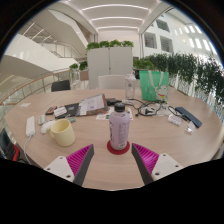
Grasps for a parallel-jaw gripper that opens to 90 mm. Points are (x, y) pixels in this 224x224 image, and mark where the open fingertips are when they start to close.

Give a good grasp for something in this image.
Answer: [[110, 110], [132, 119]]

